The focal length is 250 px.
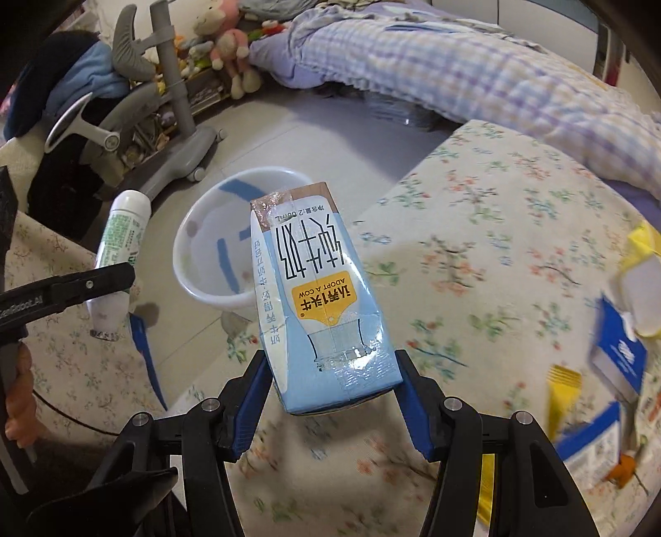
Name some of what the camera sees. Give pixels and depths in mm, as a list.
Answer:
- carton (318, 301): 110 mm

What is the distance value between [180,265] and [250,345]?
0.14m

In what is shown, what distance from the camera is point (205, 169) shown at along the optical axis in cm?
86.4

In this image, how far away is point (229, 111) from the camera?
44.89 inches

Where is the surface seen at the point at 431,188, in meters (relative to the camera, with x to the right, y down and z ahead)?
(0.097, -0.100, 0.223)

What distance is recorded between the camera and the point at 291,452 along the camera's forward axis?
14.2cm

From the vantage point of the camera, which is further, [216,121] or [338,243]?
[216,121]

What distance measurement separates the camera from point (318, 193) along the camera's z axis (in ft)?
0.44

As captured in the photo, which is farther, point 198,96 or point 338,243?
point 198,96

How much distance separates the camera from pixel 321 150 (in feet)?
2.54

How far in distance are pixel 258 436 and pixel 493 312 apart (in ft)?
0.61

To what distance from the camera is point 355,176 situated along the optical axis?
0.69m

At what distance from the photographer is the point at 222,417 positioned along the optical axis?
0.07 m

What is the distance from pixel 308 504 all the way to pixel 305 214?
179 millimetres

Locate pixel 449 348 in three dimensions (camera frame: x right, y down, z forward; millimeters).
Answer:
(78, 38, 155)

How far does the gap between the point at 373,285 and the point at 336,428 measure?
0.10 m

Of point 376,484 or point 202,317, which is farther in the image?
point 202,317

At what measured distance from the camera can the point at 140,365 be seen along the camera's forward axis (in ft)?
1.50
